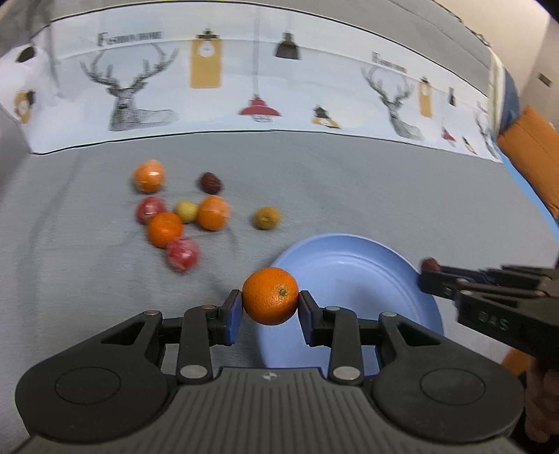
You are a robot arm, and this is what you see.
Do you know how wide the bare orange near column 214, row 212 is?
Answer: about 0.034 m
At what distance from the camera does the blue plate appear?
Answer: about 0.273 m
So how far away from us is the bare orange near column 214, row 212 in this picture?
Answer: about 0.269 m
